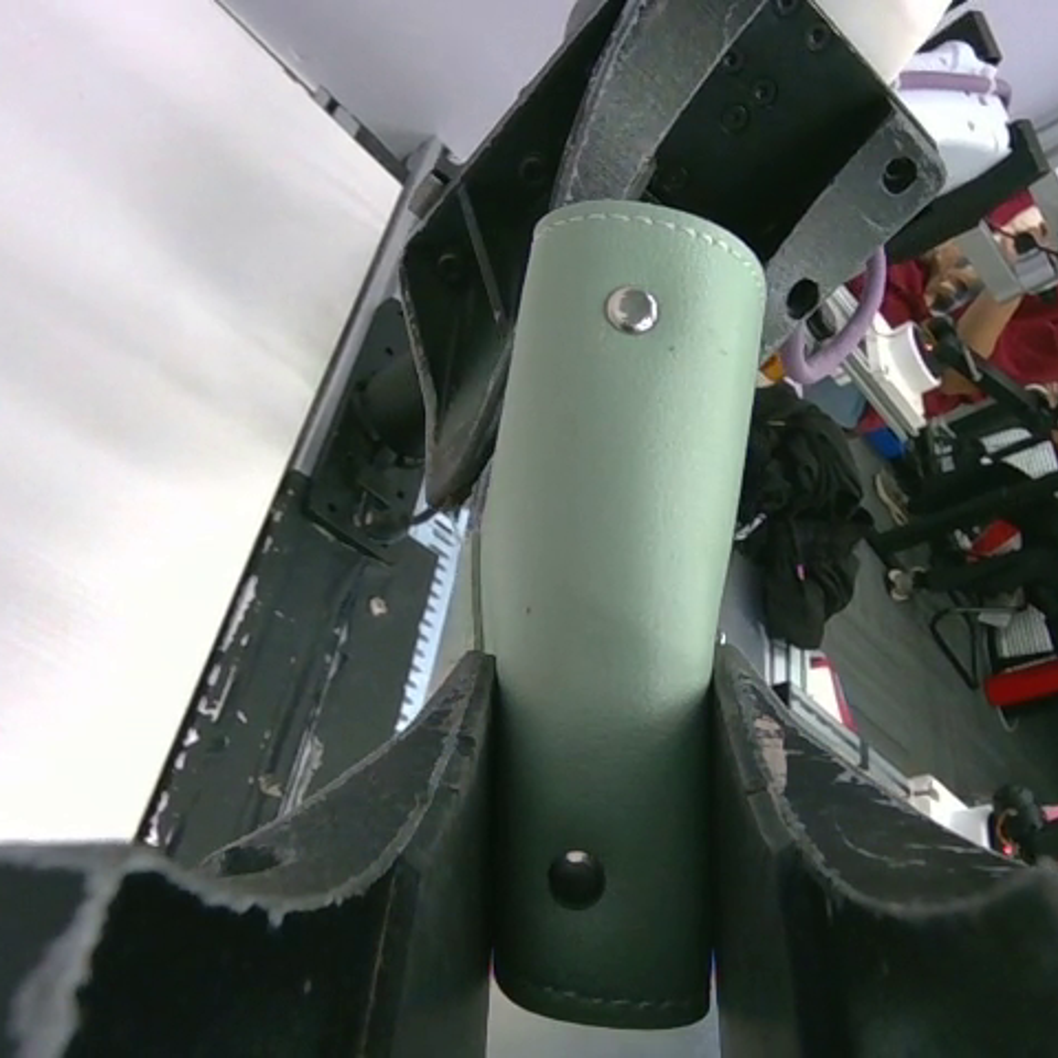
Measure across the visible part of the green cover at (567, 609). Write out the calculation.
Actual span ~ 3.3 cm
Edge pixels: (476, 602), (718, 622)
Span in pixels = sqrt((718 - 476)**2 + (622 - 602)**2) = 243 px
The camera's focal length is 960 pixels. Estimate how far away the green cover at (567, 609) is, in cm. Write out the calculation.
Depth = focal length * actual span / span in pixels = 960 * 3.3 / 243 = 13.0 cm
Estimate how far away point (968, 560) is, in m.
4.33
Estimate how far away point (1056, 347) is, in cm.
159.2
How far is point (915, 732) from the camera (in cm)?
341.0
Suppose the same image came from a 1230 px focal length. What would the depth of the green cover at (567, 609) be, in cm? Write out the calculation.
Depth = focal length * actual span / span in pixels = 1230 * 3.3 / 243 = 16.7 cm
